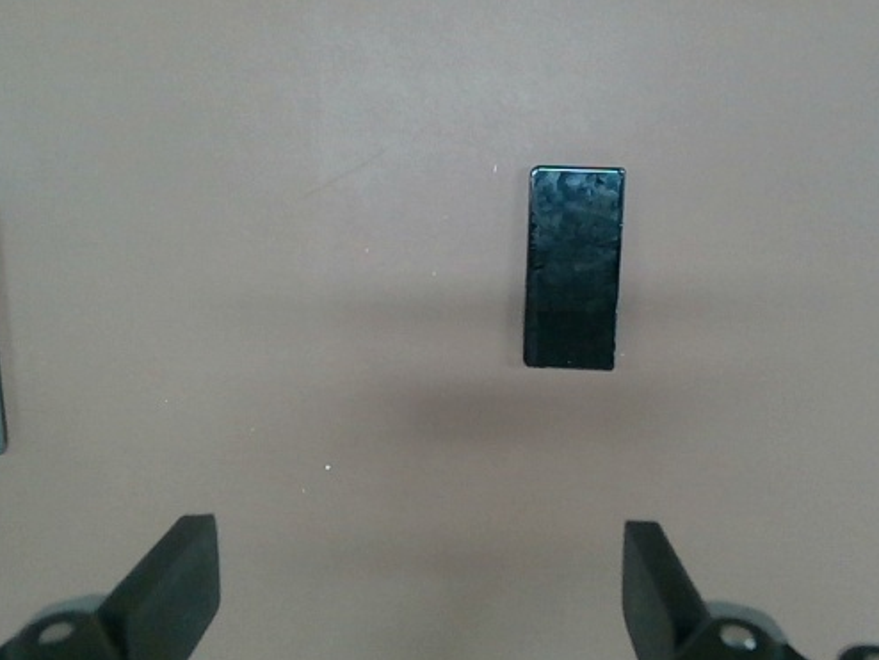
Operator: Please report the left/right offset of the phone at <577, 201> from the gripper. In cm, please.
Robot: That's 9.4 cm to the right.
Operator: Along the approach vector, what's the offset from the TCP to the phone at <577, 201> in cm?
Robot: 37.0 cm.
